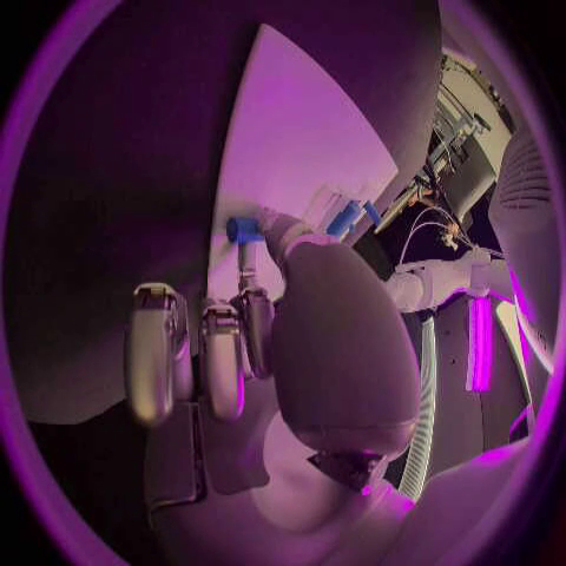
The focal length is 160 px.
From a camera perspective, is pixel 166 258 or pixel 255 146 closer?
pixel 255 146

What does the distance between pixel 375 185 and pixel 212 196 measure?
275 mm

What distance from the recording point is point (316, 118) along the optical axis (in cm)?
7.8

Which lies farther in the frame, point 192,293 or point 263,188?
point 192,293

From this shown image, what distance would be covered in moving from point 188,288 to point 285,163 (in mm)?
119

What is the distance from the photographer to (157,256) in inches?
3.41

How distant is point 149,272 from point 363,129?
19.8 cm

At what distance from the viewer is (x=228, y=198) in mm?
90

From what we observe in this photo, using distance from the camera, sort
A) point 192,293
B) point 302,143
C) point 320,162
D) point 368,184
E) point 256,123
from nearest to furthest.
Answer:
point 256,123 < point 302,143 < point 320,162 < point 192,293 < point 368,184

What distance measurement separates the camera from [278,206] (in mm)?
129

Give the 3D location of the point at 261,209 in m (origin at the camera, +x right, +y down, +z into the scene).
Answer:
(-0.014, -0.045, 0.117)

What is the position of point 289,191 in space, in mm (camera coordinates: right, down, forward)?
(9, -59, 121)

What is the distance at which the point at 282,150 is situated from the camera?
8.5cm

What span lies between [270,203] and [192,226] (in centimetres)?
6.0

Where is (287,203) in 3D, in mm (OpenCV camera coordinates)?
(7, -55, 131)

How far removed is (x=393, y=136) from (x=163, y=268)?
27.7 centimetres

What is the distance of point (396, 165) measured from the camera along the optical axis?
233mm

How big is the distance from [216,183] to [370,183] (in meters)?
0.239

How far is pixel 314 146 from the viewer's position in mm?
96

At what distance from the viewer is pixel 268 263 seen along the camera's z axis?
0.659 feet

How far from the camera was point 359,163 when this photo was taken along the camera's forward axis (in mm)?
147

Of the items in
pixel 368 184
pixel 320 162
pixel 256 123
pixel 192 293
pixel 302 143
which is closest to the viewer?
pixel 256 123

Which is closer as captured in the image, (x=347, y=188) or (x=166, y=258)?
(x=166, y=258)
